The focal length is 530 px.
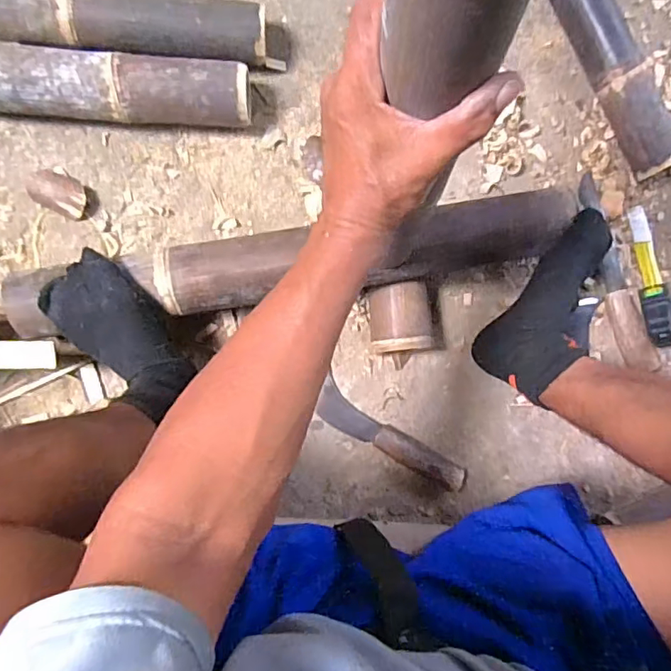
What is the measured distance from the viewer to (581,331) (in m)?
0.742

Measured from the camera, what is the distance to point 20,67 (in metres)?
0.606

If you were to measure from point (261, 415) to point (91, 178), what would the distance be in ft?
1.692

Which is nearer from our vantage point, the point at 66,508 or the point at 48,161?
the point at 66,508

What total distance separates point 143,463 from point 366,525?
305 mm

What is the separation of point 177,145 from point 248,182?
0.331ft

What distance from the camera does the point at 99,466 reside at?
1.295ft

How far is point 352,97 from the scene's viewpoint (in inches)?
12.27

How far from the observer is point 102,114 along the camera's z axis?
0.637 meters

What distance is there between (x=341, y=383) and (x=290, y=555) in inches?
10.95

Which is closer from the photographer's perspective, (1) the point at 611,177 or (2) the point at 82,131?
(2) the point at 82,131

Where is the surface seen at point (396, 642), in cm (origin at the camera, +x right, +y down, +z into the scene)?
(4.6, 23.0, 38.3)

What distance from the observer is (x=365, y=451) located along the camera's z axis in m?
0.700

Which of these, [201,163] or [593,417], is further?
[201,163]

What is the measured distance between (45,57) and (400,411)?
0.590 metres

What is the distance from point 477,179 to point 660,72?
0.316 m

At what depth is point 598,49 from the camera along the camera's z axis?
0.701 meters

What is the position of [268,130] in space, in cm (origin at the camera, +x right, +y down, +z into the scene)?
(-8.7, -26.7, 70.5)

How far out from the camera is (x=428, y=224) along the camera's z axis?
61.1cm

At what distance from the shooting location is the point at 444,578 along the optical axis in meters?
0.457

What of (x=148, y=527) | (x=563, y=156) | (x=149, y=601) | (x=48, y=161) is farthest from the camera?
(x=563, y=156)

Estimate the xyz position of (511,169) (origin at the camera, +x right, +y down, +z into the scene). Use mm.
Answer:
(244, -229, 735)

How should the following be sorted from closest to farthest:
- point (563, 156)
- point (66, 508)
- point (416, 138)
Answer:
point (416, 138), point (66, 508), point (563, 156)
